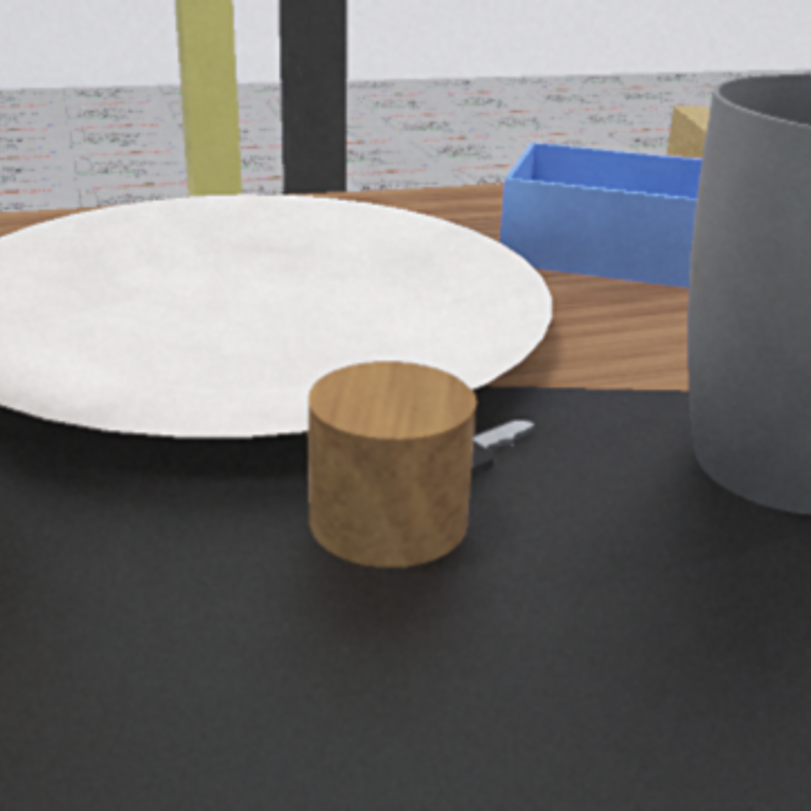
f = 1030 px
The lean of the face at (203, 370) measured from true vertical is 90 deg.
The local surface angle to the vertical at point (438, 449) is 0 deg.
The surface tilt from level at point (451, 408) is 0 deg.
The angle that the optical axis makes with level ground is 28 deg.
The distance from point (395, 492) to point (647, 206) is 9.9 inches.
